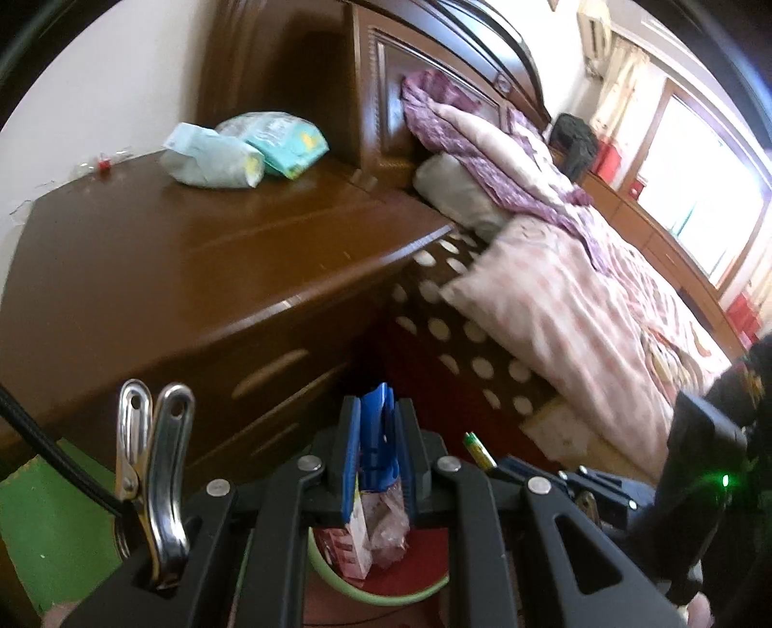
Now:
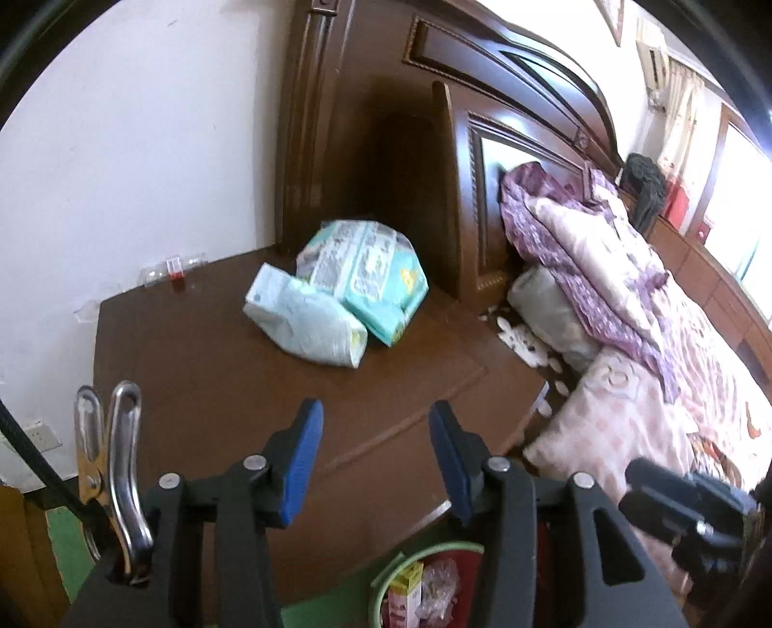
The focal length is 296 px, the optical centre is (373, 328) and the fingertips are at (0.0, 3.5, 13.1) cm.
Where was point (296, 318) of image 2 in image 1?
[202, 153]
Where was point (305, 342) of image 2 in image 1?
[208, 172]
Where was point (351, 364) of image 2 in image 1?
[247, 183]
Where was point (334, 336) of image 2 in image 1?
[231, 159]
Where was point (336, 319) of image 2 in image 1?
[235, 148]
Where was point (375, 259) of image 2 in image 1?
[278, 124]
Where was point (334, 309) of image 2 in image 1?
[234, 142]
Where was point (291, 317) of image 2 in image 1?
[198, 154]
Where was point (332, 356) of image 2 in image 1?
[229, 176]
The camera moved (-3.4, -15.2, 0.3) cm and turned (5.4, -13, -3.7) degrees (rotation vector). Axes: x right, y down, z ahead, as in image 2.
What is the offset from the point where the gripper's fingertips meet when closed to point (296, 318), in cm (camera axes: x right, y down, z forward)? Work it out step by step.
Same point in image 1: (202, 153)
Lens distortion: too large to triangulate
Estimated depth ≈ 26.6 cm
Right of the camera ≈ -7.1 cm
Down from the camera ≈ -1.0 cm
From the fingertips = (right, down, depth) - fingertips = (-7.1, -1.0, 26.6) - (0.0, 3.5, 13.1) = (-7.1, -4.5, 13.5) cm
Between the fingers? no
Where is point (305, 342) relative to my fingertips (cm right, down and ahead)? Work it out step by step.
Same point in image 1: (208, 172)
Lens distortion: too large to triangulate
Estimated depth ≈ 26.7 cm
Right of the camera = (x - centre x) × depth / focal length = (305 - 373) × 26.7 / 296 = -6.1 cm
Down from the camera = (y - centre y) × depth / focal length = (342 - 328) × 26.7 / 296 = 1.3 cm
From the fingertips = (right, down, depth) - fingertips = (-6.1, 1.3, 26.7) - (0.0, 3.5, 13.1) = (-6.1, -2.2, 13.6) cm
Between the fingers? no
